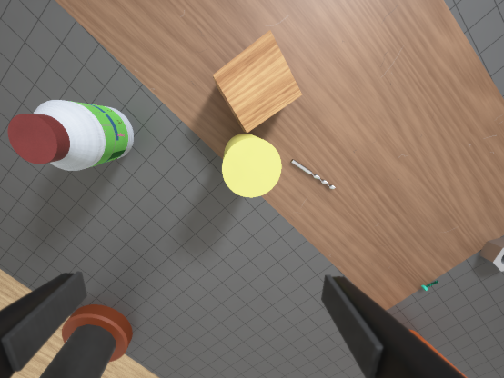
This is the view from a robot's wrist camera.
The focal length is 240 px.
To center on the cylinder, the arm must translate right.
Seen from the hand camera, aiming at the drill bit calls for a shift up.
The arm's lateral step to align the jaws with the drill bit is 9.6 centimeters right.
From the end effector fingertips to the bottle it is 14.1 centimeters.
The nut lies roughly 35.5 centimeters from the fingertips.
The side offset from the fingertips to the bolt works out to 25.9 centimeters right.
